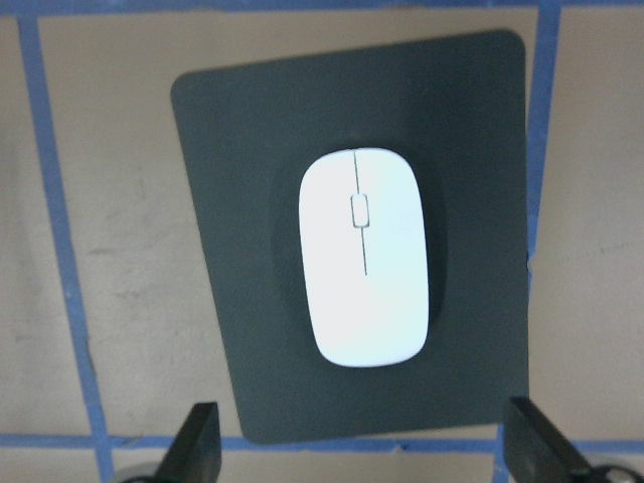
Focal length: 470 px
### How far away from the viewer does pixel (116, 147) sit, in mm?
229 mm

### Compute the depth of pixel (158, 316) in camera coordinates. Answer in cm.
25.3 cm

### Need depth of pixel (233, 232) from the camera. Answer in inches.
9.4 in

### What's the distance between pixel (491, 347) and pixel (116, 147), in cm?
22.0 cm

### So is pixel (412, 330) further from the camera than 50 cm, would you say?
No

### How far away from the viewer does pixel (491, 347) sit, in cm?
25.2 cm

